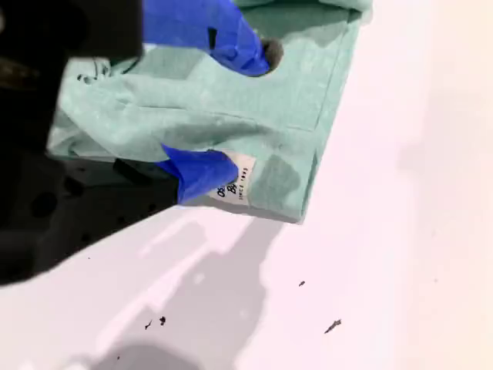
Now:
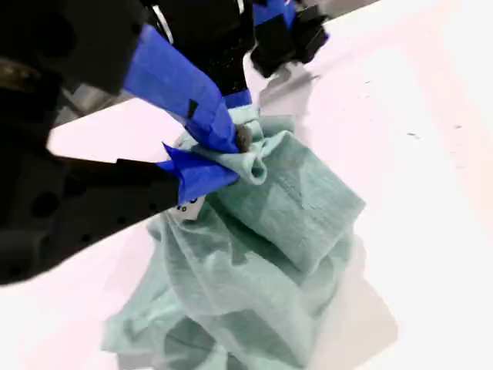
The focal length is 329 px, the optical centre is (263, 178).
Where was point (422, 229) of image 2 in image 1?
[360, 102]
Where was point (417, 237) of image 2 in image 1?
[352, 108]
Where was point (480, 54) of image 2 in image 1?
out of view
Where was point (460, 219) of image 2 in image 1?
[397, 98]
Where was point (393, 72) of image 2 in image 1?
out of view
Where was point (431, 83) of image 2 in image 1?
out of view
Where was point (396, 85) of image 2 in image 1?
out of view
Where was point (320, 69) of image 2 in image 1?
out of view
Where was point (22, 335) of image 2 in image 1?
out of view
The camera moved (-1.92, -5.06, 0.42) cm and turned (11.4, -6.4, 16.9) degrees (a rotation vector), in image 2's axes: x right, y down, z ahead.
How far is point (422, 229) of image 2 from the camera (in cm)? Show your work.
In image 1: (360, 102)
Lens distortion: too large to triangulate
Depth ≈ 16.1 cm
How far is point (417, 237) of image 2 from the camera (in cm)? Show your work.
In image 1: (352, 108)
Lens distortion: too large to triangulate
Depth ≈ 16.1 cm
